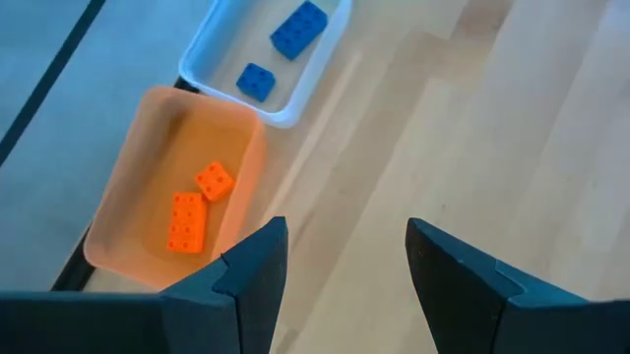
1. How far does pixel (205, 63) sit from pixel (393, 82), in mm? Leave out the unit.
221
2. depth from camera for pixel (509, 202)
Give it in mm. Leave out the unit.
331
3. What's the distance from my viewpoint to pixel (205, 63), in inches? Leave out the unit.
14.6
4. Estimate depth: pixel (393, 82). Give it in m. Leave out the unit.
0.371
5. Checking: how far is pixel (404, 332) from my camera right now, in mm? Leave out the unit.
319
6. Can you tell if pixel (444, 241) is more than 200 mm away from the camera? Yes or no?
No.
